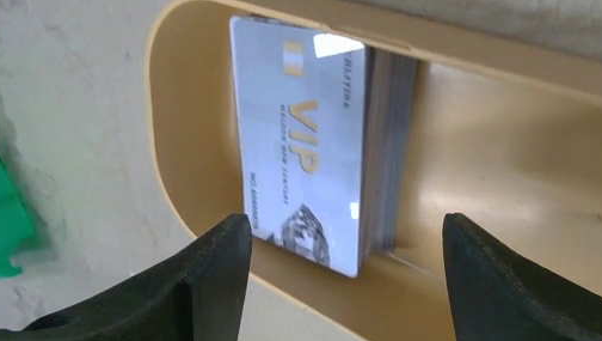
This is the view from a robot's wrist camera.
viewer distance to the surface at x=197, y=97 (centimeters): 21.2
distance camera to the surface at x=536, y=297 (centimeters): 8.2
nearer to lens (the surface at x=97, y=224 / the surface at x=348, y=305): surface at x=348, y=305
